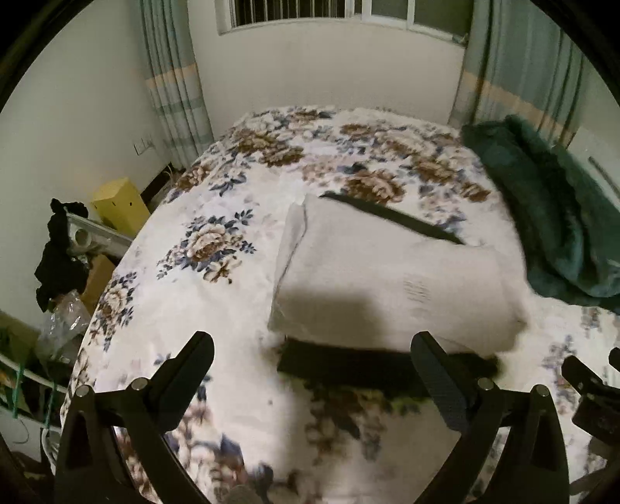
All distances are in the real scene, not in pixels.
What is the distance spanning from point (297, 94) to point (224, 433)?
4.551 feet

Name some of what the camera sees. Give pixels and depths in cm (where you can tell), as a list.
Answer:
- yellow box (120, 206): 86.4 cm
- dark green blanket (550, 224)
- black band (383, 364)
- cream garment (387, 279): 23.5 cm
- floral bedspread (216, 295): 38.0 cm

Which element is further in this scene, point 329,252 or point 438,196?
point 438,196

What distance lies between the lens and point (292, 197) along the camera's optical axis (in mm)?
518

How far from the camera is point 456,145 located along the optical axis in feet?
2.225

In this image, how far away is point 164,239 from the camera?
474mm

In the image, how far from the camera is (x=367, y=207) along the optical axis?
285mm

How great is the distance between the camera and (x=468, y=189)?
537 mm

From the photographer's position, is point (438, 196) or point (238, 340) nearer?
point (238, 340)

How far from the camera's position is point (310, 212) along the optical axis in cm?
26.2

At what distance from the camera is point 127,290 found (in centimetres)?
39.4

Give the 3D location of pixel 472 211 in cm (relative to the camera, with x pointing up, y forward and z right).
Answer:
(12.7, 48.9, 42.0)

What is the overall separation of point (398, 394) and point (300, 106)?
42.81 inches

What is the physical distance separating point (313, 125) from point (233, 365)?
0.791 m

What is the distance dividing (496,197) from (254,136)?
0.814 meters

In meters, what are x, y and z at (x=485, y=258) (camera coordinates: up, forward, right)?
(0.005, 0.251, 0.236)

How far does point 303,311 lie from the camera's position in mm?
222

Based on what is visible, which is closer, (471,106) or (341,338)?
(341,338)
